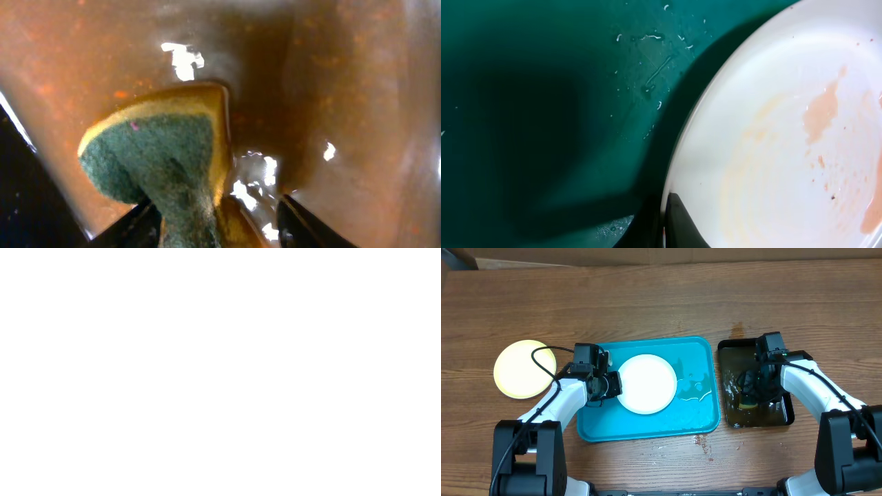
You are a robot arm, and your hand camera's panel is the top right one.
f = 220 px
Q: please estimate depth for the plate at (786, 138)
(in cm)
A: approximately 11.0cm
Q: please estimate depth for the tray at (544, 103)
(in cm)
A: approximately 7.8cm
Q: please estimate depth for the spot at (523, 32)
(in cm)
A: approximately 7.3cm
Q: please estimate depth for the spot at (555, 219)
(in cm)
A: approximately 8.6cm
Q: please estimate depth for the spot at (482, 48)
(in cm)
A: approximately 7.0cm
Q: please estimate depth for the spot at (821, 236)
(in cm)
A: approximately 13.2cm
